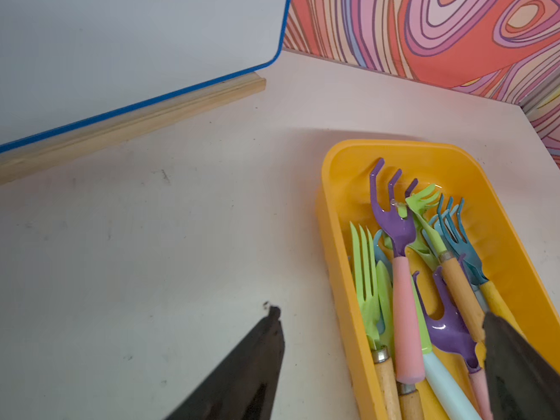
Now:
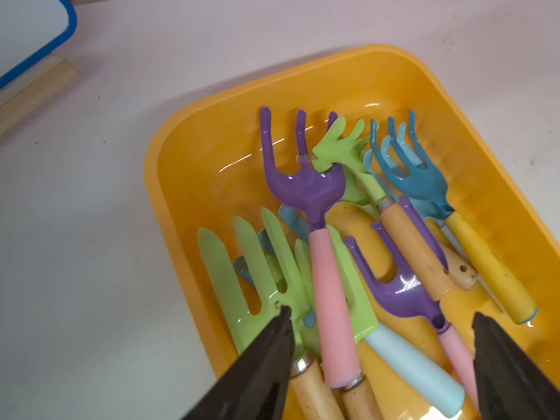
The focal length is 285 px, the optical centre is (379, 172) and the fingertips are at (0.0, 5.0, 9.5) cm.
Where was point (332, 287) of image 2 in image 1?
[410, 302]
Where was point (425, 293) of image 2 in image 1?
[465, 335]
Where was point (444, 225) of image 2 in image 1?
[477, 290]
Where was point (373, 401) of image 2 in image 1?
[422, 412]
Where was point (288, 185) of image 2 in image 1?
[383, 217]
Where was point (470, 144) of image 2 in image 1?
[506, 234]
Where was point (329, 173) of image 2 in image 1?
[406, 221]
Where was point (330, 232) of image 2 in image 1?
[408, 262]
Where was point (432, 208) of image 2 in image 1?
[472, 274]
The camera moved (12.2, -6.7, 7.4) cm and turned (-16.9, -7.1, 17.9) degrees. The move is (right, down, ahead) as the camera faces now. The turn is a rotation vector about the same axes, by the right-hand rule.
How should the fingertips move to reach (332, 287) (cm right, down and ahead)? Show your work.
Same point in image 1: (410, 302)
Lens distortion: small
Without the rotation = (410, 302) rotated by (16.9, 7.1, -17.9) degrees = (466, 194)
Shift in x = 466 - 332 = 134 px
Pixels from centre = 466 - 379 = 87 px
Depth = (focal length * move right - pixels from centre * move ahead) / shift = (285 * 12.2 - 87 * 7.4) / 134 = (3477 - 643.8) / 134 = 2833.2 / 134 = 21.1 cm
Right of the camera ≈ -3.5 cm
Down from the camera ≈ 8.0 cm
From the fingertips = (right, down, depth) - fingertips = (-3.5, 8.0, 21.1) - (0.0, 5.0, 9.5) = (-3.5, 3.0, 11.6) cm
Between the fingers? no
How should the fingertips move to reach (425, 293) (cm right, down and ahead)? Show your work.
Same point in image 1: (465, 335)
Lens distortion: small
Without the rotation = (465, 335) rotated by (16.9, 7.1, -17.9) degrees = (526, 207)
Shift in x = 526 - 425 = 101 px
Pixels from centre = 526 - 379 = 147 px
Depth = (focal length * move right - pixels from centre * move ahead) / shift = (285 * 12.2 - 147 * 7.4) / 101 = (3477 - 1087.8) / 101 = 2389.2 / 101 = 23.7 cm
Right of the camera ≈ 3.9 cm
Down from the camera ≈ 9.5 cm
From the fingertips = (right, down, depth) - fingertips = (3.9, 9.5, 23.7) - (0.0, 5.0, 9.5) = (3.9, 4.5, 14.2) cm
Between the fingers? no
